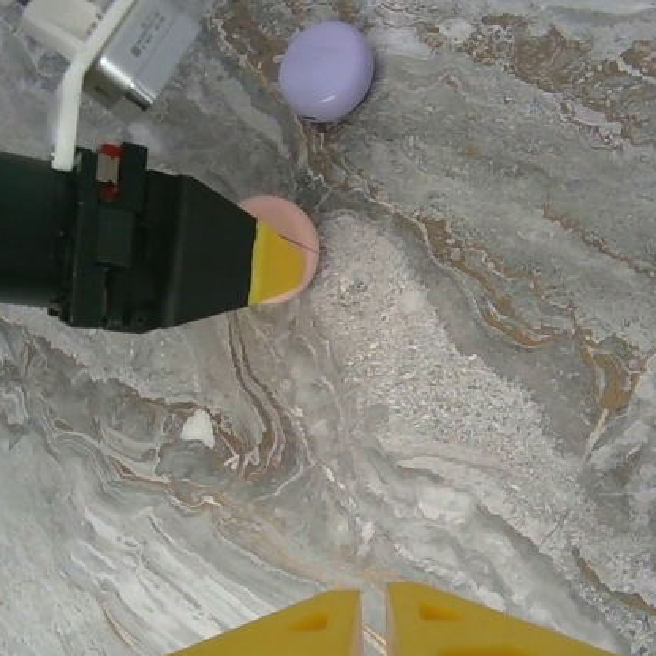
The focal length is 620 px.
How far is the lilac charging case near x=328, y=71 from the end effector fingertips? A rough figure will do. 11 inches
